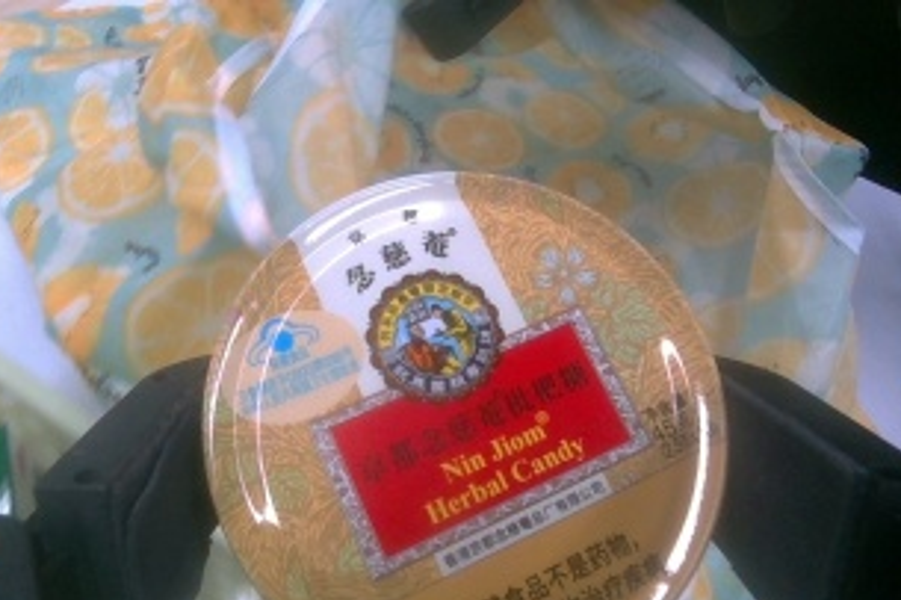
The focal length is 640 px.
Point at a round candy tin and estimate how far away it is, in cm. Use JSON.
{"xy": [465, 400], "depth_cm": 7.4}
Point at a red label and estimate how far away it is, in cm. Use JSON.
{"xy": [441, 459], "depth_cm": 7.3}
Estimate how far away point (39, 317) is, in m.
0.253
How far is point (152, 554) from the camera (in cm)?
6.7
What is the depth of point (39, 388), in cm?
15.2
